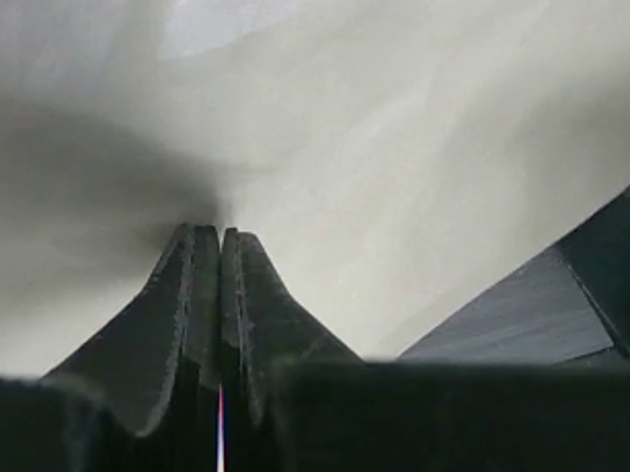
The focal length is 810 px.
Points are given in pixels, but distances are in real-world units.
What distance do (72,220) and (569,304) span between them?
0.204 m

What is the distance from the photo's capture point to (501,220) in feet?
0.703

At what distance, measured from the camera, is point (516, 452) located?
3.5cm

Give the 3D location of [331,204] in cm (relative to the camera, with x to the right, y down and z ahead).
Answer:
(0.3, -0.7, 16.7)

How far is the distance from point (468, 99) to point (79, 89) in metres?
0.087

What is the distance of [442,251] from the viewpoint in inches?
8.16

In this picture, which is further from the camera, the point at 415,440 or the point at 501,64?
the point at 501,64

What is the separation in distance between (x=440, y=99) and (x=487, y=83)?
0.013 meters

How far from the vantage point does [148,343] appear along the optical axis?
9.1 centimetres

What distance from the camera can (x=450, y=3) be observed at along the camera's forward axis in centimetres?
14.7

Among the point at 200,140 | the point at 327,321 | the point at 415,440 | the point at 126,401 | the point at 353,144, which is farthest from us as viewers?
the point at 327,321

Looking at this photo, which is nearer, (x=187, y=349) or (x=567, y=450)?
(x=567, y=450)

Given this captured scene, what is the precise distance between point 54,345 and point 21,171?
0.043 m

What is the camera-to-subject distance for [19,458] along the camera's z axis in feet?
0.106

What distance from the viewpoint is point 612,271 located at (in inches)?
9.04

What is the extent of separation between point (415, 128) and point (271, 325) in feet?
0.260

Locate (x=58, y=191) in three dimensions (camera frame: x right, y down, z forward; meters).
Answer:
(-0.041, -0.007, 0.125)

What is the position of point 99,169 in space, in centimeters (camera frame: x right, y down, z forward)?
(-3.5, -1.1, 12.7)

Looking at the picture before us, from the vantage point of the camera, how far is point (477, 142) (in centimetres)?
18.3

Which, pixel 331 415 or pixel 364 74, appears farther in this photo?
pixel 364 74

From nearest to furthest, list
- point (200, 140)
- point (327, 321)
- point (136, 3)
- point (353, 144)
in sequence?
point (136, 3), point (200, 140), point (353, 144), point (327, 321)

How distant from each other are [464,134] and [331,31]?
0.054 meters

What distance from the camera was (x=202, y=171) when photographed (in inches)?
5.51
